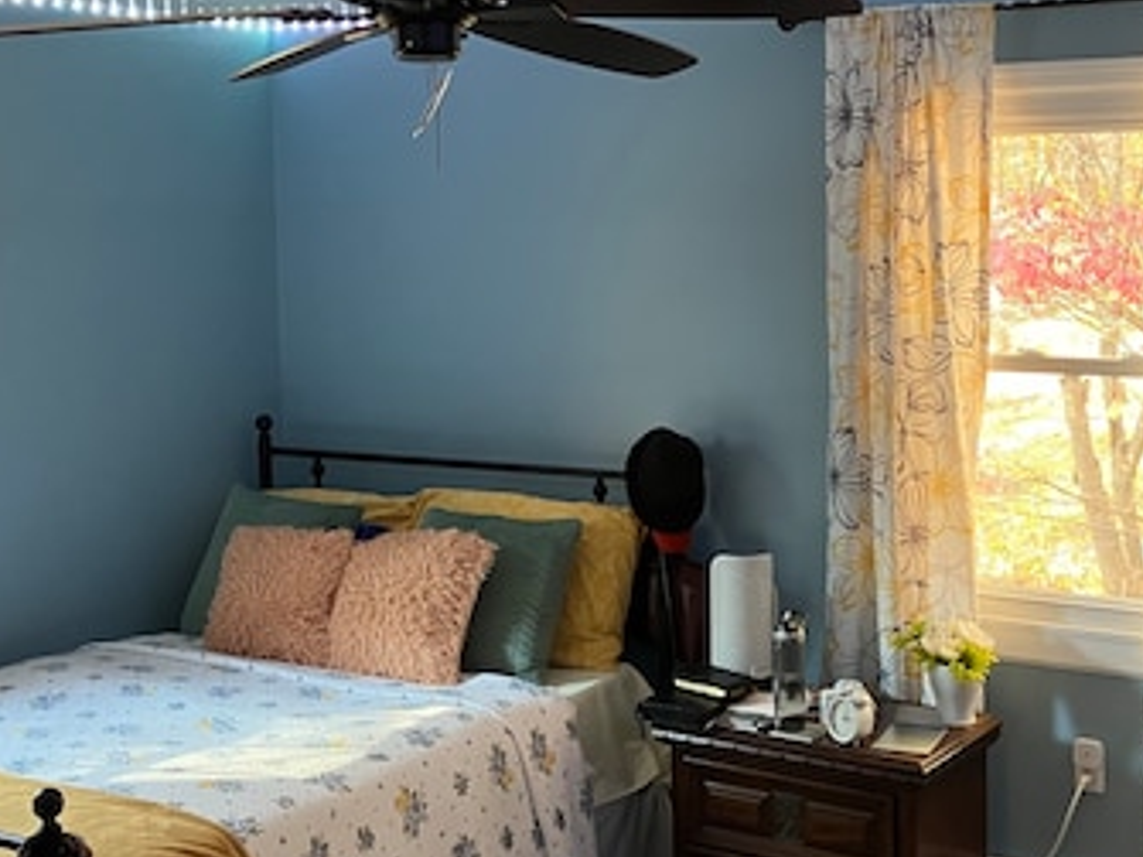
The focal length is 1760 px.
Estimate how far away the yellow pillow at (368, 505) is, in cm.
463.7
